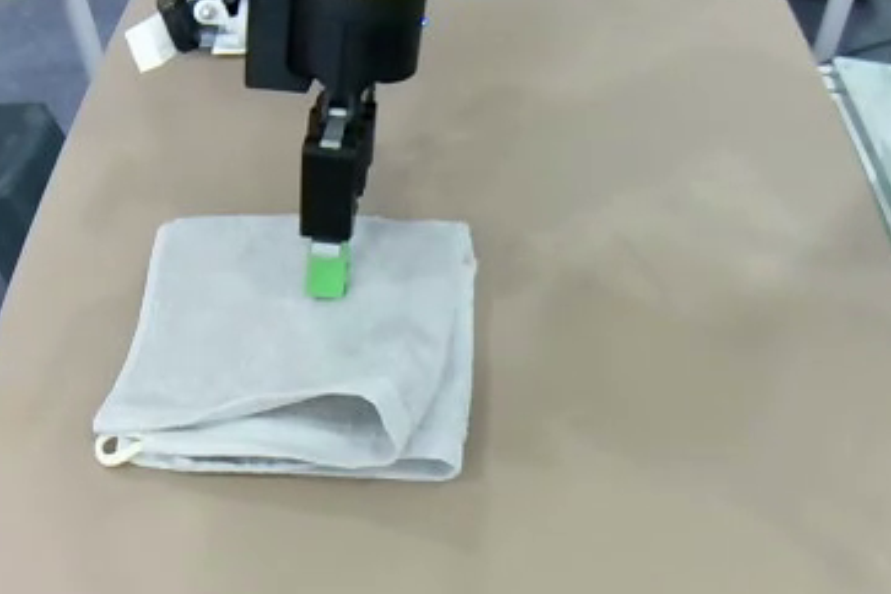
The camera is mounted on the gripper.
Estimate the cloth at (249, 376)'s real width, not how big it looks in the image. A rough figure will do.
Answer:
20 cm
